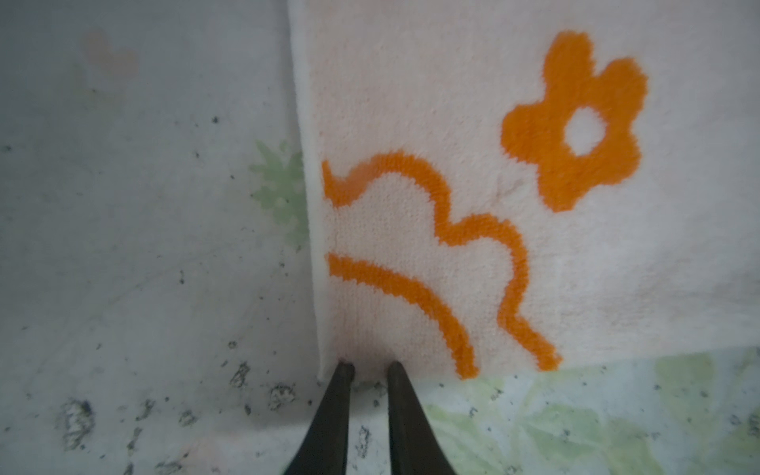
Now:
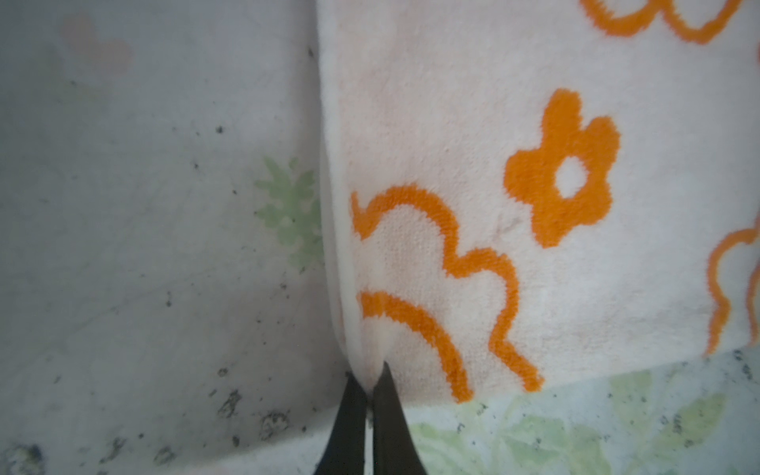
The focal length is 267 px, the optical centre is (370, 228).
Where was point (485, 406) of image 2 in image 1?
[499, 391]
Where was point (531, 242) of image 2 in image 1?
[538, 206]
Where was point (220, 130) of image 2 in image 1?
[215, 120]
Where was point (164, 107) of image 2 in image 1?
[167, 104]
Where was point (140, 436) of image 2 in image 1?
[166, 399]
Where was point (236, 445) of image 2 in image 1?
[248, 413]
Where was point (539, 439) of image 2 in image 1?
[568, 431]
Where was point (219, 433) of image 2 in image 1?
[233, 401]
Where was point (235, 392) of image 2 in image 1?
[244, 364]
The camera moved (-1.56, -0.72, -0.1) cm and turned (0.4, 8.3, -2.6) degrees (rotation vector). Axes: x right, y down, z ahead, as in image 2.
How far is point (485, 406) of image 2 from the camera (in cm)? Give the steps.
In image 1: (499, 391)
Lens distortion: small, but non-square pixels can throw off triangulation
Depth ≈ 11.2 cm
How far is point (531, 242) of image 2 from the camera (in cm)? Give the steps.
In image 1: (538, 206)
Lens distortion: small
Corrected for the turn = (538, 206) rotated by (-0.4, -8.3, 2.6) degrees = (489, 216)
Parallax in x = 489 - 531 = -42 px
Pixels from centre = 489 - 370 = 119 px
Depth = (focal length * move right - pixels from centre * move ahead) / parallax = (267 * (-1.56) - 119 * (-0.1)) / (-42) = (-416.52 - (-11.9)) / (-42) = -404.62 / (-42) = 9.6 cm
